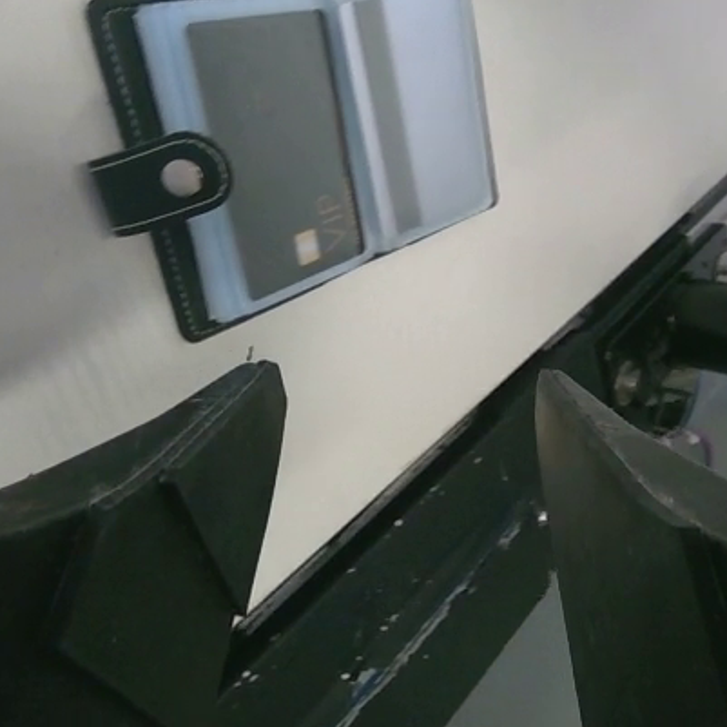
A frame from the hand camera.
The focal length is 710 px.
Horizontal direction the card holder at pixel [314, 104] must be moved in the image to align with the gripper: right.
The sideways direction that takes the gripper away from the grey credit card is right.
